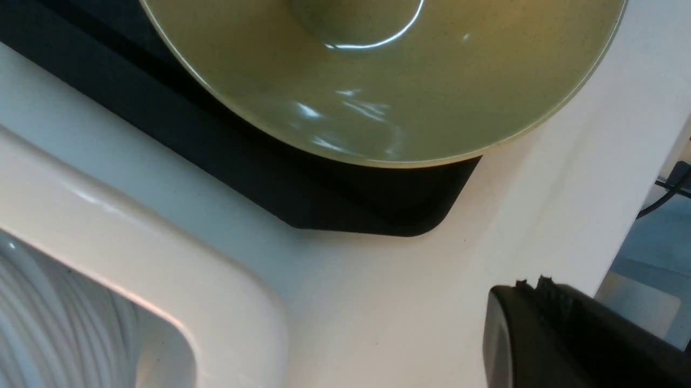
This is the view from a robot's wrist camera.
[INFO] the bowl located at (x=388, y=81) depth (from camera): 26.5 centimeters.
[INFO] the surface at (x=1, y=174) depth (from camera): 12.4 centimeters.
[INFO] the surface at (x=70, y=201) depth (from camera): 12.6 centimeters.
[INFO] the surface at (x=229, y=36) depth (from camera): 22.7 centimeters.
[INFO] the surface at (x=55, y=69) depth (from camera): 24.8 centimeters.
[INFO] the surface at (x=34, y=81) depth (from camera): 26.0 centimeters.
